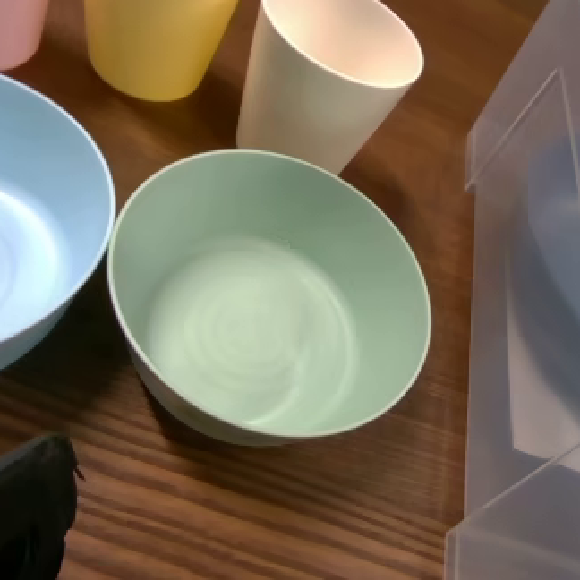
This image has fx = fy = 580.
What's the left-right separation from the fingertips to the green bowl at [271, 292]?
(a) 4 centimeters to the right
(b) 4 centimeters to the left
b
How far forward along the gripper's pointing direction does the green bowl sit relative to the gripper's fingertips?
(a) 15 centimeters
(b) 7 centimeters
a
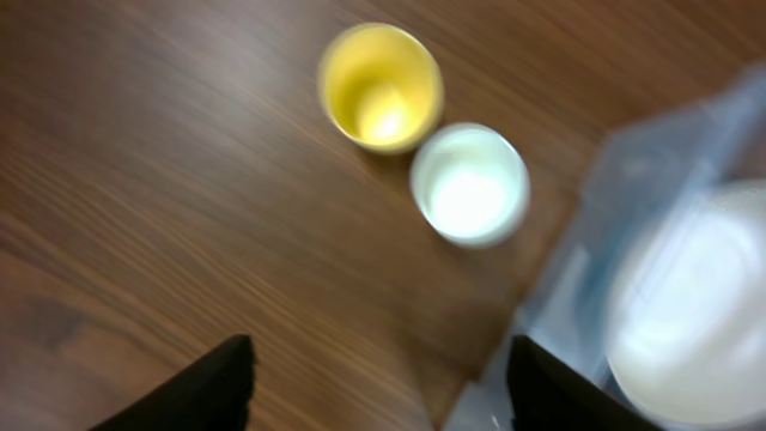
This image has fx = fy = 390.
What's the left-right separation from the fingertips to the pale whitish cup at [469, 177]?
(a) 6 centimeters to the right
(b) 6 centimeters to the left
a
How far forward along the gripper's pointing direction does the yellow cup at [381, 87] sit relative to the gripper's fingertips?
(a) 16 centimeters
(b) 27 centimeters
b
